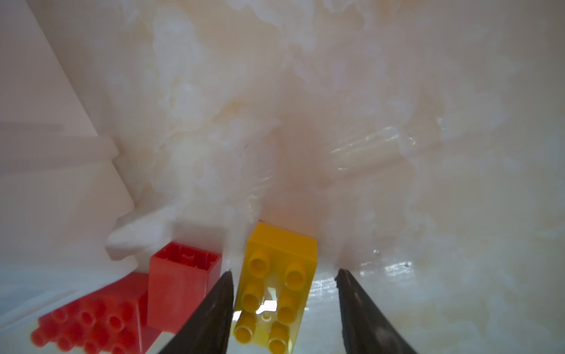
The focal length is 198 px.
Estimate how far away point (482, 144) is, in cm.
8.8
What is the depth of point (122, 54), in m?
0.100
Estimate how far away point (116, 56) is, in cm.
10.0
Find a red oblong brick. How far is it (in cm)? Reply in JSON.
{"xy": [92, 322], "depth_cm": 10.1}
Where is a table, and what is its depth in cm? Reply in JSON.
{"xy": [305, 123], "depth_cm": 9.4}
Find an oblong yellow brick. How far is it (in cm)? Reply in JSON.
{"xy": [277, 288], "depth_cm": 8.7}
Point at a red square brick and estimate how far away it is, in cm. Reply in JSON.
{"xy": [180, 291], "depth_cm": 9.8}
